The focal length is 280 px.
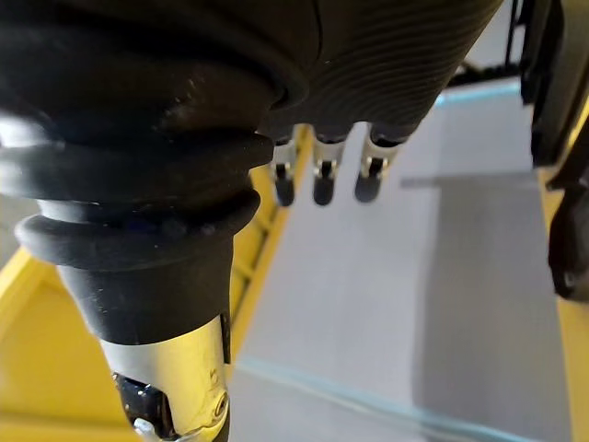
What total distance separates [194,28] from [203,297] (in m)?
0.06

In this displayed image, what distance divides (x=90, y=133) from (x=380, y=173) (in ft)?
0.48

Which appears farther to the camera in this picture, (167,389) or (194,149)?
(167,389)

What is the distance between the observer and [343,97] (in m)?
0.08

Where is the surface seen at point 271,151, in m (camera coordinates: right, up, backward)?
(-0.004, 0.022, -0.077)

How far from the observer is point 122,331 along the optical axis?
76mm

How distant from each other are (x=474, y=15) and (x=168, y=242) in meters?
0.09

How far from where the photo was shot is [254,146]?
0.224 feet

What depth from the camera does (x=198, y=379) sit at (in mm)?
92

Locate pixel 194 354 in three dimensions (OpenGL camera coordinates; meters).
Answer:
(-0.029, -0.039, -0.088)

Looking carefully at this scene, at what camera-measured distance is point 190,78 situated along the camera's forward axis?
47mm

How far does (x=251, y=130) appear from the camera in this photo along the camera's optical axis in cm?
6.8

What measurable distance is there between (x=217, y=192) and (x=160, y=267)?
2.3 centimetres

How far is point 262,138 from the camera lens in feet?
0.24

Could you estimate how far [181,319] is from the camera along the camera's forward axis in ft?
0.26

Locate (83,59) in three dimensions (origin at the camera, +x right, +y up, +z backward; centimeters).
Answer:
(-2.9, 2.5, -4.0)

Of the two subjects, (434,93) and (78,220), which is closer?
(78,220)

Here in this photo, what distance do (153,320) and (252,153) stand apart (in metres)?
0.05

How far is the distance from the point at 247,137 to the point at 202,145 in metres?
0.01

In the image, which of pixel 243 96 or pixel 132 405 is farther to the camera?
pixel 132 405

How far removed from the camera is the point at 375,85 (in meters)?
0.08
